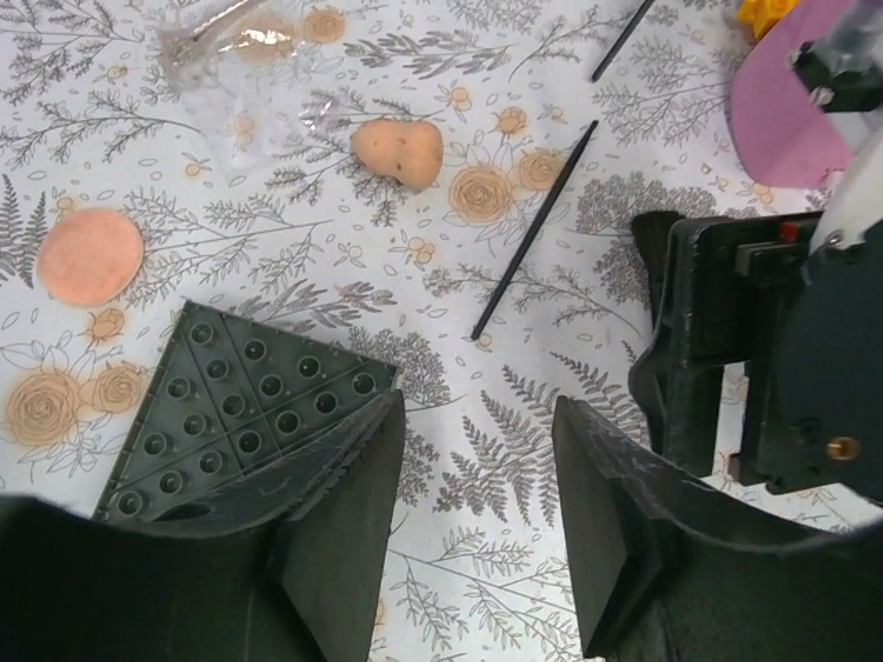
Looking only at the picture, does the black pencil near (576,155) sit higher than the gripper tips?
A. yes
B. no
A. yes
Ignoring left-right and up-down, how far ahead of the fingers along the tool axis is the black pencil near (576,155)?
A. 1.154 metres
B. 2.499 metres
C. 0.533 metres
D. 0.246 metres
D. 0.246 metres
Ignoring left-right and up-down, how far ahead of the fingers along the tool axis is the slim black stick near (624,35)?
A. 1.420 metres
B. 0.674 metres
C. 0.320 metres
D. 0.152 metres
C. 0.320 metres
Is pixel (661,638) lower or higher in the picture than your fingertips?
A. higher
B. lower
B. lower
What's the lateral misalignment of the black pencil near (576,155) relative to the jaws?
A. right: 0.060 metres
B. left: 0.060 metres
A. right: 0.060 metres
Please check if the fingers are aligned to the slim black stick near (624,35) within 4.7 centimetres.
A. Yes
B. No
B. No
